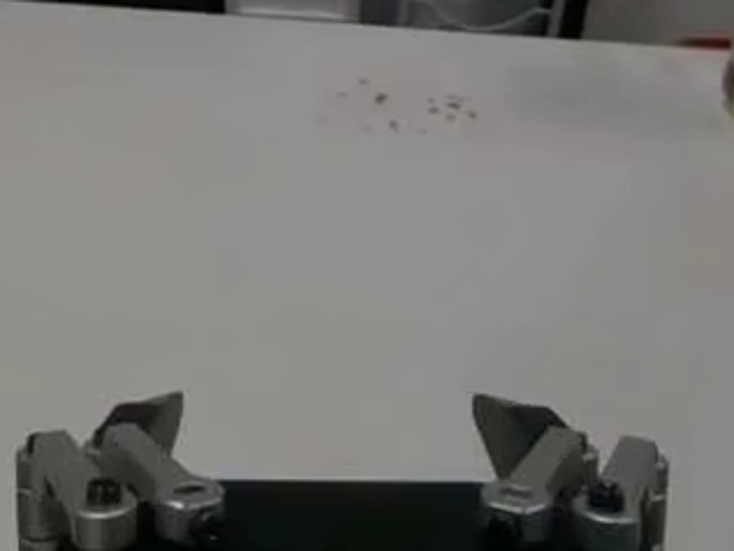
### Measured from the camera, is the spot at pixel (533,304) farther than the spot at pixel (658,40)? Reply YES or NO.
NO

### Measured from the camera, is the spot at pixel (383,186) farther than the spot at pixel (536,392)? Reply YES or NO.
YES

### Measured from the camera, is the spot at pixel (246,302) farther than the spot at pixel (75,24)? Reply YES or NO.
NO

### What's the depth to the spot at pixel (642,299)? (Unit: cm) Leave out the unit.
41.1

### What is the distance between the spot at pixel (533,304) and the spot at pixel (658,40), measured point to point? (Unit: cm) Leave out the unit.
188.1

